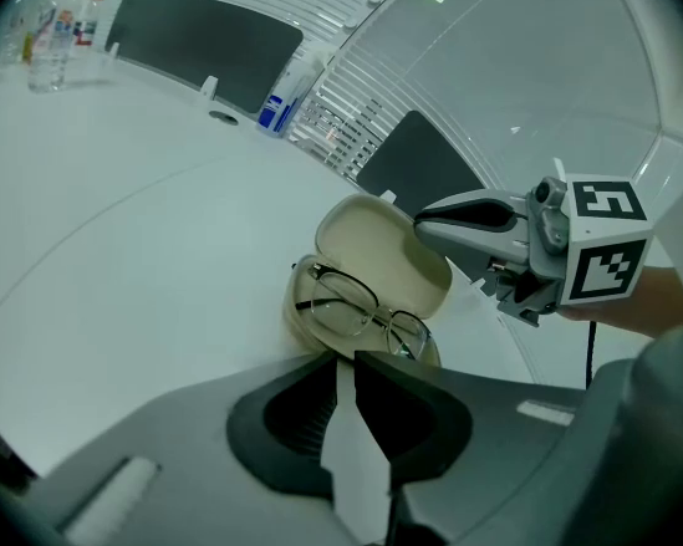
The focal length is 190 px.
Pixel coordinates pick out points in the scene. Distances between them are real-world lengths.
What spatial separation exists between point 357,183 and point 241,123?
32.9 centimetres

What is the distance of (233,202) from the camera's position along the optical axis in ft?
0.588

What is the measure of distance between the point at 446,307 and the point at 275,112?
57.1 centimetres

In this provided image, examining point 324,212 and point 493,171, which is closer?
point 324,212

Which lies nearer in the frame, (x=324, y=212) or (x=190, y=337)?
(x=190, y=337)

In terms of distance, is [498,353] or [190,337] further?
[498,353]

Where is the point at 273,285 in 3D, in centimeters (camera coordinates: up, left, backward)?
(-1.1, 5.7, -15.2)

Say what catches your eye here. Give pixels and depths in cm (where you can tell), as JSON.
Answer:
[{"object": "dark panel", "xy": [204, 32]}, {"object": "blue-labelled bottle", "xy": [273, 112], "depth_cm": 33.0}]

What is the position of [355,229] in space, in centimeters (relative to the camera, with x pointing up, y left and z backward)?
(4.0, -1.2, -16.7)

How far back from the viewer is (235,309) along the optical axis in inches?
4.72

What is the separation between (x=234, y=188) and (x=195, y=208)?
2.54 inches

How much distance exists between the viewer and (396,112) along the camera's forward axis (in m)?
0.363

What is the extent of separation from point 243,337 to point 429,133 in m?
0.547

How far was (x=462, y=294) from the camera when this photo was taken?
0.501 m

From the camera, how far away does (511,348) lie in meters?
0.556

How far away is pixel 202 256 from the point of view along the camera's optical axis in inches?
4.89

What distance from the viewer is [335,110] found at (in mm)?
378

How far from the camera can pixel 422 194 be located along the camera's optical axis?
47.5 centimetres
